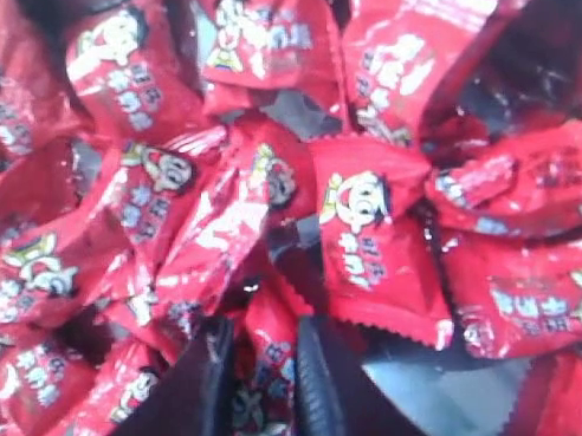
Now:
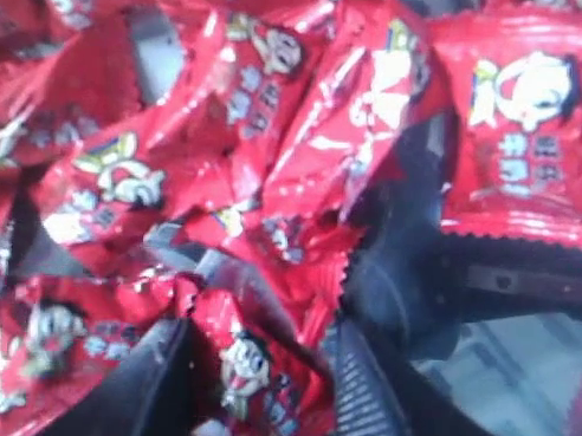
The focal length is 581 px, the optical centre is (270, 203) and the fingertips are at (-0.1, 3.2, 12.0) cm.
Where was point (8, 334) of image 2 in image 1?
out of view
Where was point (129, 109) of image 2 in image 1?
[66, 214]
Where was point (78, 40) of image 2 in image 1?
[19, 164]
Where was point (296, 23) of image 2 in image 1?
[194, 147]
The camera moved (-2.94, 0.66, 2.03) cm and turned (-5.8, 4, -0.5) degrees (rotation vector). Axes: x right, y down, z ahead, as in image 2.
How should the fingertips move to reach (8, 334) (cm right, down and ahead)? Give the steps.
Match in image 1: out of view, so can't triangulate
Estimated depth ≈ 12.0 cm
Right of the camera = (x - centre x) * depth / focal length = (8 - 270) * 12.0 / 581 = -5.4 cm
Down from the camera = (y - centre y) * depth / focal length = (334 - 203) * 12.0 / 581 = 2.7 cm
Offset = (right, down, depth) - fingertips = (-5.4, 2.7, 12.0) - (-0.1, 3.2, 12.0) = (-5.3, -0.5, 0.0) cm
Is that point where the fingertips would close? no
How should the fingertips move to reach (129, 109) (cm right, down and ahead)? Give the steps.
Match in image 1: (66, 214)
Lens distortion: small
With the camera's turn undone = (66, 214) rotated by (5.8, -4, 0.5) degrees = (19, 153)
Shift in x = 19 - 129 = -110 px
Pixels from centre = 19 - 270 = -251 px
Depth = (focal length * move right - pixels from centre * move ahead) / shift = (581 * (-2.94) - (-251) * 2.03) / (-110) = (-1708.14 - (-509.53)) / (-110) = -1198.61 / (-110) = 10.9 cm
Right of the camera = (x - centre x) * depth / focal length = (129 - 270) * 10.9 / 581 = -2.6 cm
Down from the camera = (y - centre y) * depth / focal length = (109 - 203) * 10.9 / 581 = -1.8 cm
Offset = (right, down, depth) - fingertips = (-2.6, -1.8, 10.9) - (-0.1, 3.2, 12.0) = (-2.5, -5.0, -1.1) cm
Is that point where the fingertips would close? no
